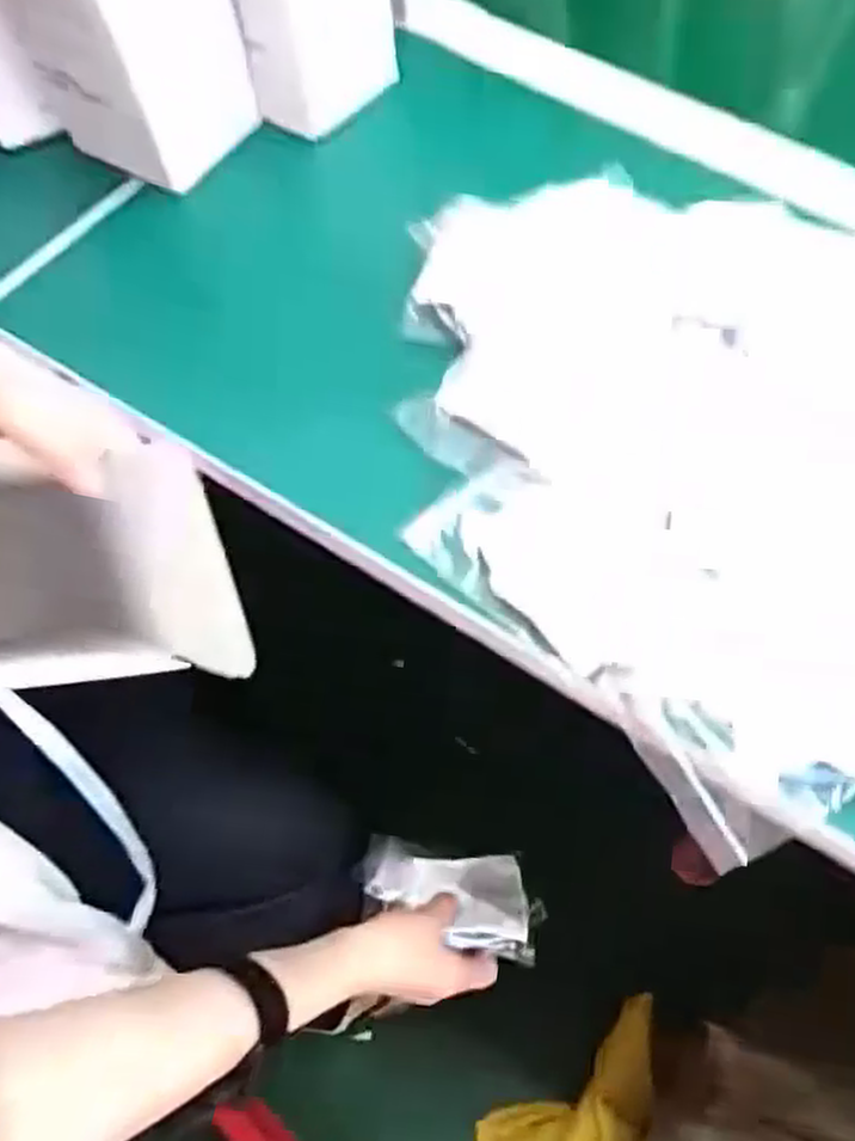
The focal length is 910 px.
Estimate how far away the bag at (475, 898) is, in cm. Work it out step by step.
Edges: (363, 888), (539, 914)
Physical size ≈ 12.3 cm
Size in the image = sqrt((539 - 363)^2 + (914 - 888)^2) = 178 px
Depth = focal length * physical size / size in the image = 910 * 12.3 / 178 = 62.9 cm
